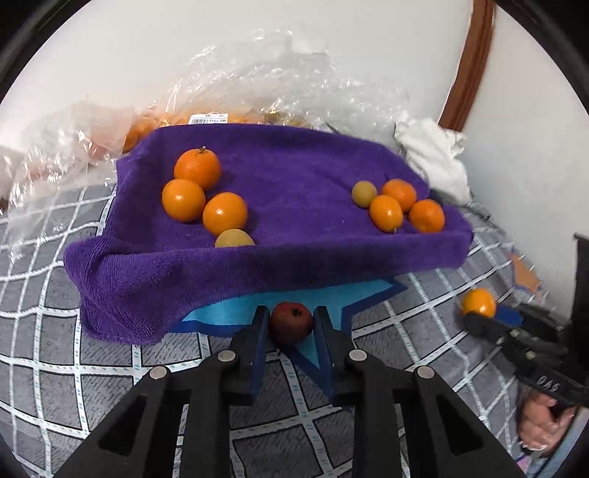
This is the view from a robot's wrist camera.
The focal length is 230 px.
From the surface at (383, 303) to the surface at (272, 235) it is 97 millimeters.
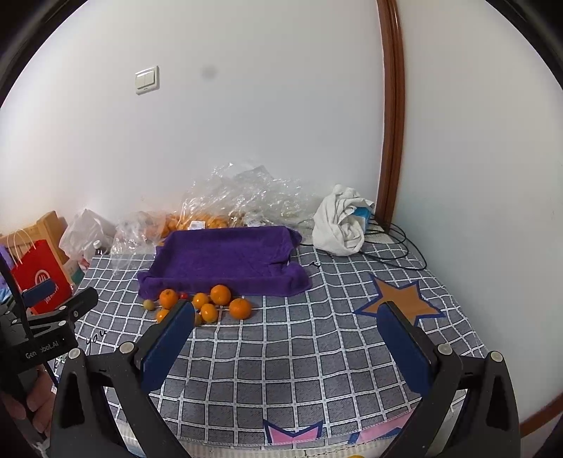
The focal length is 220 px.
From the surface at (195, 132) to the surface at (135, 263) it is 433 millimeters.
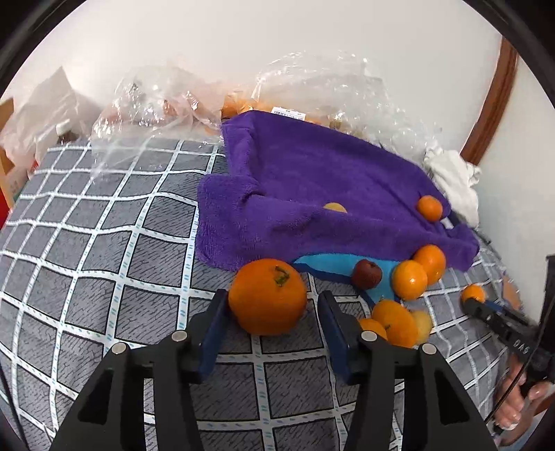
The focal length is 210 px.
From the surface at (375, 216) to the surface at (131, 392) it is 248 millimeters.
